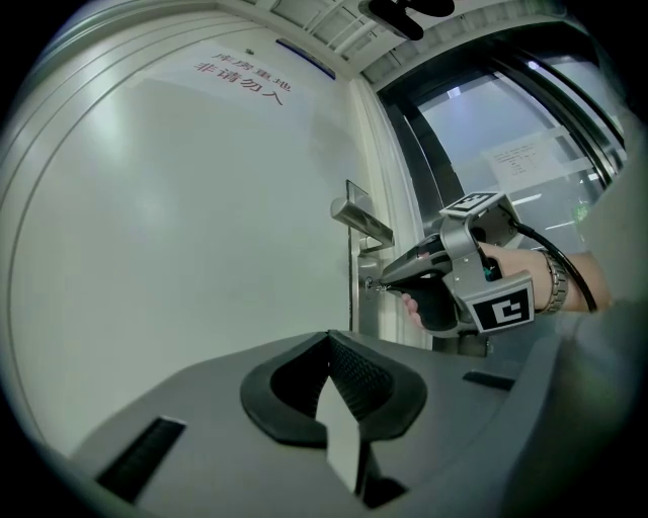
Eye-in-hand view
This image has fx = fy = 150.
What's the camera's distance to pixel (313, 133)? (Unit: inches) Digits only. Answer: 9.5
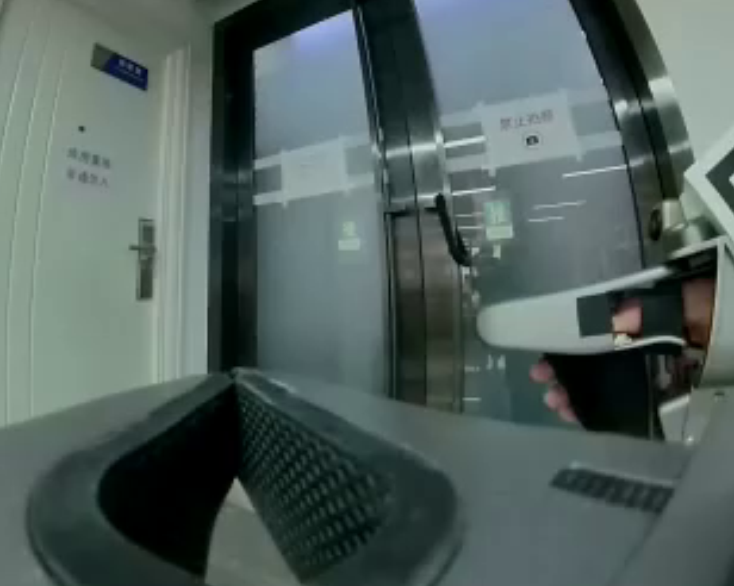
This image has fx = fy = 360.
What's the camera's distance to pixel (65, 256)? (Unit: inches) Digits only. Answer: 35.5
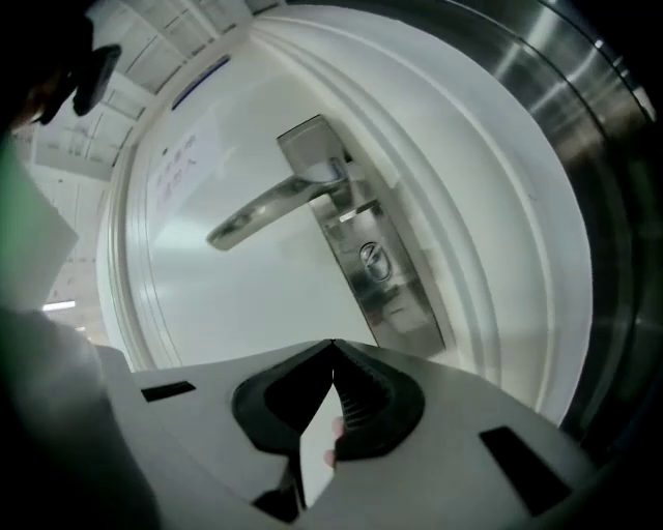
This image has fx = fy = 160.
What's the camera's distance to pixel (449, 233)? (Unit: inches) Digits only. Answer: 4.6
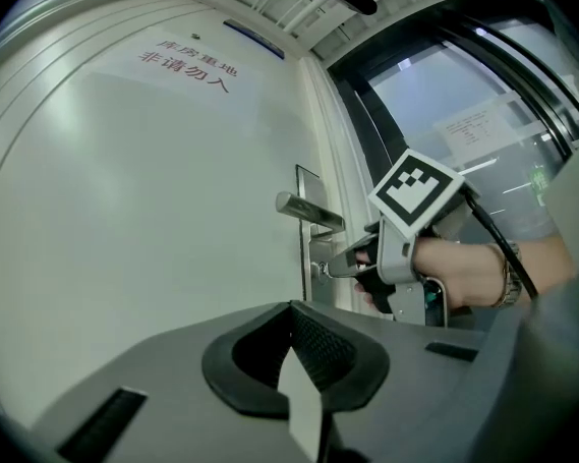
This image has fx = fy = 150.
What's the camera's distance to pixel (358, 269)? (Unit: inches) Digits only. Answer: 6.2
